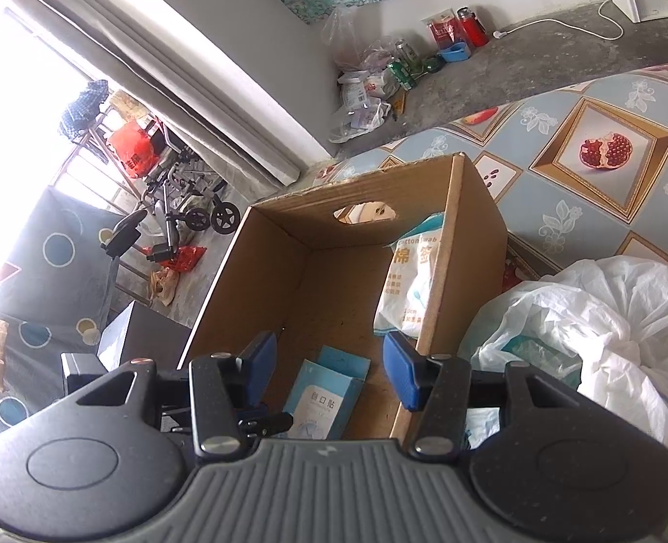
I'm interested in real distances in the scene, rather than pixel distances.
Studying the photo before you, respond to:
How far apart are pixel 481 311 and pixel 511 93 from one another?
3.896 ft

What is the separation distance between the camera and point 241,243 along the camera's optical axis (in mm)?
438

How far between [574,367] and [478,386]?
0.130m

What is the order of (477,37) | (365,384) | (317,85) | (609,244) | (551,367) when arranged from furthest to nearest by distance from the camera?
1. (317,85)
2. (477,37)
3. (365,384)
4. (609,244)
5. (551,367)

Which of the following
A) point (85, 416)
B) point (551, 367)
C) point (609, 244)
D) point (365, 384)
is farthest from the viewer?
point (365, 384)

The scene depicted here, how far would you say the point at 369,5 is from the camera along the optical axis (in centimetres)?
134.5

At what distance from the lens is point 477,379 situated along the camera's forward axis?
0.289 ft

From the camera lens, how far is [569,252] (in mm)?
291

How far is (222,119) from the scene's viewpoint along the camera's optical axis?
4.653ft

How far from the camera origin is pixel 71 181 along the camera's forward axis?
1913mm

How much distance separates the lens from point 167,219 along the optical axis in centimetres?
160.8

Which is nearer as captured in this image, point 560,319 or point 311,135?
point 560,319

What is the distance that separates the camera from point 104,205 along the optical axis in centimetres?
209.0

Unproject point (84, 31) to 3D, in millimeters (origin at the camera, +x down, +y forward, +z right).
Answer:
(-964, 972, -1016)

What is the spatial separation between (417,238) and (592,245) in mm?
173

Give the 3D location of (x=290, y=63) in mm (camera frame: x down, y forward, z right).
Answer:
(-923, 1429, -193)

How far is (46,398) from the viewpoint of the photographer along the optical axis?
5.364 feet

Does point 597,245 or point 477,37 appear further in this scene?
point 477,37

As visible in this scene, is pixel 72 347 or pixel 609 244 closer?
pixel 609 244

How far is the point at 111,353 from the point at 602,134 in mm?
1530

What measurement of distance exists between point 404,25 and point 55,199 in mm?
2253

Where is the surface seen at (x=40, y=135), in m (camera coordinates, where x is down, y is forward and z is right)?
(-0.937, 1.821, -2.085)

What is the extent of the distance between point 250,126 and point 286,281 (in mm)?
1275
